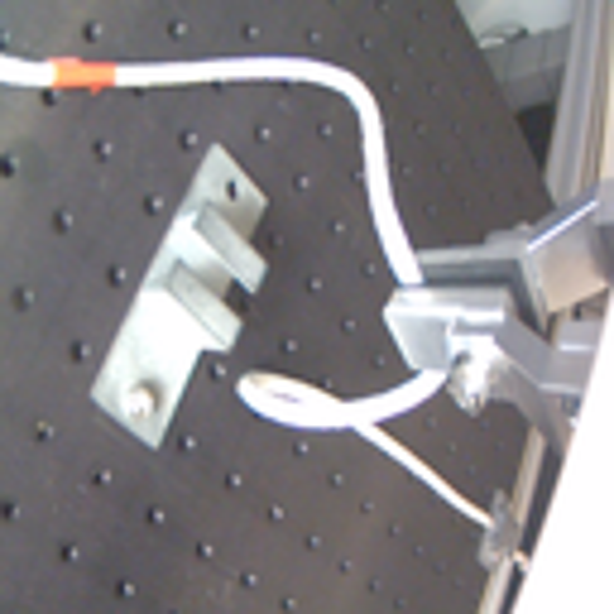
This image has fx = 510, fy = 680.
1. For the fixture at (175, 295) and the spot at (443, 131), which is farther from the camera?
The spot at (443, 131) is the farther one.
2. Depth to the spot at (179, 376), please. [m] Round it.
It's about 0.19 m away.
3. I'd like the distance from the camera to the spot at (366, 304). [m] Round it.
0.25 m or so.
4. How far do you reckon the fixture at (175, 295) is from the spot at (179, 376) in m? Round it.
About 0.04 m apart.
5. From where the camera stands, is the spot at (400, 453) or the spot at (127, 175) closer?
Looks like the spot at (127, 175).
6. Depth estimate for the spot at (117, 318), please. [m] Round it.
It's roughly 0.18 m from the lens.
